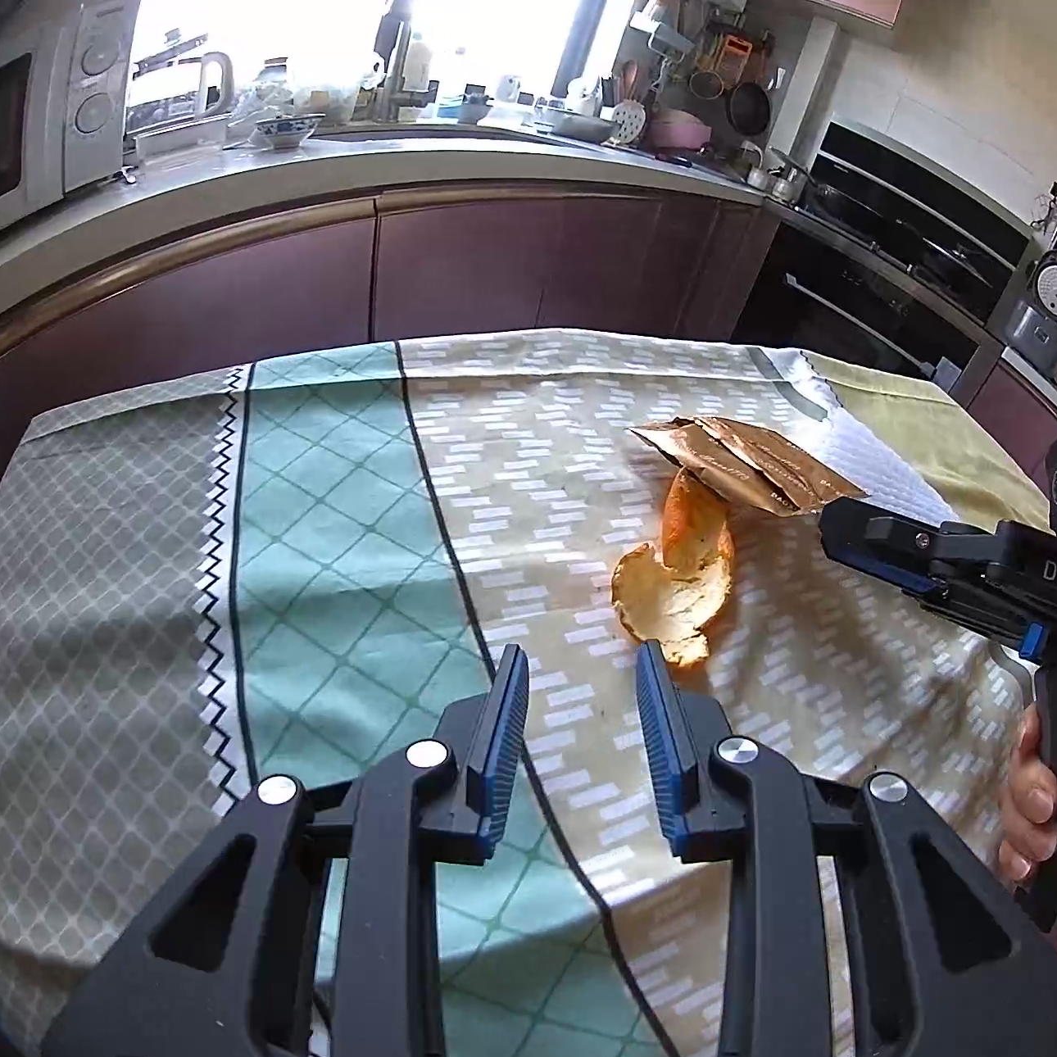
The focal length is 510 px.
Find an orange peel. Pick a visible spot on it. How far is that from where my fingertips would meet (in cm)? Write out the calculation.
Where the fingertips would meet: at (578, 661), depth ≈ 13.1 cm
Orange peel: at (678, 578), depth ≈ 19.2 cm
Ahead = object depth - fingertip depth = 19.2 - 13.1 = 6.1 cm
Right of the fingertips ≈ 3.8 cm
Down from the fingertips ≈ -1.6 cm
Straight-line distance = √(ahead² + right² + down²) = √(6.1² + 3.8² + (-1.6)²) = 7.4 cm
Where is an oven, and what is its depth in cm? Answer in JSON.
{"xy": [887, 247], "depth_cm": 126.5}
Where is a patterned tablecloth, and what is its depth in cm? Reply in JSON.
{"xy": [314, 525], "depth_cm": 17.5}
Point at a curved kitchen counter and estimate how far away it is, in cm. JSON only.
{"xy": [412, 173], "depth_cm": 43.0}
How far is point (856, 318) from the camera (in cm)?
135.9
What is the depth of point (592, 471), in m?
0.236
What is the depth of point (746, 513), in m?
0.237
